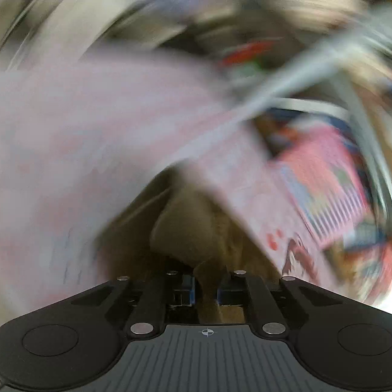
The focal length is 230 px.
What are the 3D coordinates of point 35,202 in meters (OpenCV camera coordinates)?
(-0.140, 0.004, 0.161)

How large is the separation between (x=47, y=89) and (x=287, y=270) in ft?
1.63

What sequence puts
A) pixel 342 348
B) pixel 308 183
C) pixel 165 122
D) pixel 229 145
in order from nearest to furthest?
1. pixel 342 348
2. pixel 165 122
3. pixel 229 145
4. pixel 308 183

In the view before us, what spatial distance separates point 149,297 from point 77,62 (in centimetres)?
38.7

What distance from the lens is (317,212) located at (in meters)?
0.58

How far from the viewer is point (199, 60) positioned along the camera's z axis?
0.61 metres

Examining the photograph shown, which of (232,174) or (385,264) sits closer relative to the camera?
(232,174)

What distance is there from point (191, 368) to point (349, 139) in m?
0.70

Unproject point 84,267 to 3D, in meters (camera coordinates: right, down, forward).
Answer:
(-0.094, 0.058, 0.165)

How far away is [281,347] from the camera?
0.05 m

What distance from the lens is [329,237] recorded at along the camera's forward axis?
0.61 metres

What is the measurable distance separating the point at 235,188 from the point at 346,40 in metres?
0.50

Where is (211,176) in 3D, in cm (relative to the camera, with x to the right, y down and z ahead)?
(2.5, -3.2, 37.9)

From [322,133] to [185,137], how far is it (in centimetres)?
39.4

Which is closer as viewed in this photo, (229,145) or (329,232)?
(229,145)

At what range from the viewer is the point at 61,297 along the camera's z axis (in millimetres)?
138

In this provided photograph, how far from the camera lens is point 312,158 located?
1.795 ft

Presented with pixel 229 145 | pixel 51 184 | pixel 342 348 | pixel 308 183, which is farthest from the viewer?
pixel 308 183

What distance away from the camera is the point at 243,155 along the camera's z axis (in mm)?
542

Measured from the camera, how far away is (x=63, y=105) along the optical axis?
23.4 cm

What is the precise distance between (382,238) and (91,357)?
0.92 m

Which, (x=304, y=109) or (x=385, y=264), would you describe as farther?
(x=385, y=264)

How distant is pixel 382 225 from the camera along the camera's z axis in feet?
1.96
